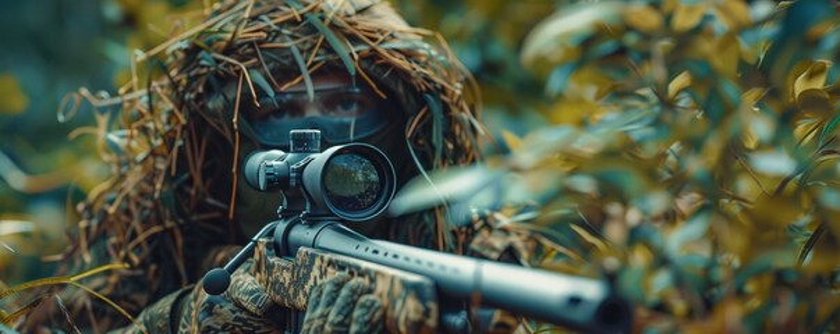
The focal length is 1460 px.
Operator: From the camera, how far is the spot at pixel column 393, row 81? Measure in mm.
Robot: Its depth is about 1485 mm.
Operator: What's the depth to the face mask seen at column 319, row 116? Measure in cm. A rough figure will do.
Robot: 146 cm or so.
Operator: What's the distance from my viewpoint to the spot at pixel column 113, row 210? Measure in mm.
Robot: About 1598 mm from the camera.
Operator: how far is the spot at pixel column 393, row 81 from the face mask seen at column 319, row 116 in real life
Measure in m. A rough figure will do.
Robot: Close to 0.08 m.
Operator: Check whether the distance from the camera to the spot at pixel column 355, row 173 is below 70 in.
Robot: yes
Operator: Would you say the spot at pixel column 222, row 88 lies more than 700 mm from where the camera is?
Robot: yes
